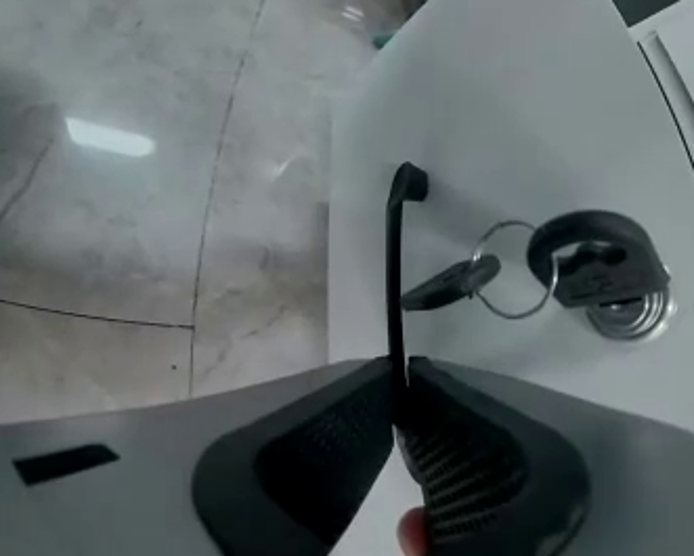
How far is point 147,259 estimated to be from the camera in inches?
8.65

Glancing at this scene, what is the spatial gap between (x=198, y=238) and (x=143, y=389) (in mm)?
115

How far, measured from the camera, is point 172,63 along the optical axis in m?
0.229

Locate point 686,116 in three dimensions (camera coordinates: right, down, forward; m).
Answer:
(0.179, -0.076, 0.095)

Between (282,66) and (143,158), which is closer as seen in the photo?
(143,158)

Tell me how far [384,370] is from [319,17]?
40.8 cm

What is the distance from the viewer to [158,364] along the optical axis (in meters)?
0.218

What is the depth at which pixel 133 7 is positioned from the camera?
20.5 centimetres

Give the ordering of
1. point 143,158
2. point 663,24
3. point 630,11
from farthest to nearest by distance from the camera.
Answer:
point 630,11, point 143,158, point 663,24

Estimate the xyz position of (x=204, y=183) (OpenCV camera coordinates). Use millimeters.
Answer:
(-117, -71, 243)

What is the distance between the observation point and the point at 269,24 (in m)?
0.279

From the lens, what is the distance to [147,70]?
0.218m

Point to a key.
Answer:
(604, 275)

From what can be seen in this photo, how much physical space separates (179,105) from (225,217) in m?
0.104

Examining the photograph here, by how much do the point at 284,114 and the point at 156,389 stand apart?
0.256 meters

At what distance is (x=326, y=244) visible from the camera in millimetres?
294

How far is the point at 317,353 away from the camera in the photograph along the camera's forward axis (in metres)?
0.280

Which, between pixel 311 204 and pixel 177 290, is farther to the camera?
pixel 311 204
